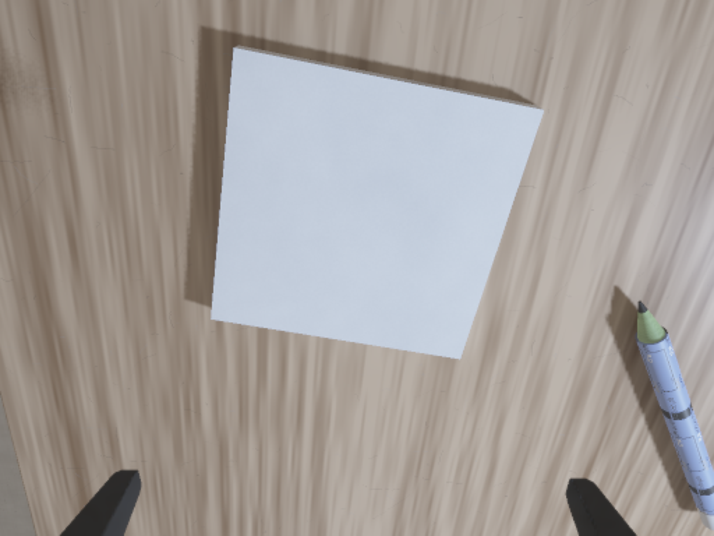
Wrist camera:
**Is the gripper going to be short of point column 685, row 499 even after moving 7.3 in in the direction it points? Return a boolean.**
false

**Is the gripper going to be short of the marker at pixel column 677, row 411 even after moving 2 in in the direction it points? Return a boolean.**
true

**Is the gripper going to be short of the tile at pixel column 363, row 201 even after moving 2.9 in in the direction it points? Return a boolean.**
true

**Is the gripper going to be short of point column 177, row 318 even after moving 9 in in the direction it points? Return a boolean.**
false

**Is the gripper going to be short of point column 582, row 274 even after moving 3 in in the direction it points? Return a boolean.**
true

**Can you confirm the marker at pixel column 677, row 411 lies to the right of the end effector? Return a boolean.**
true

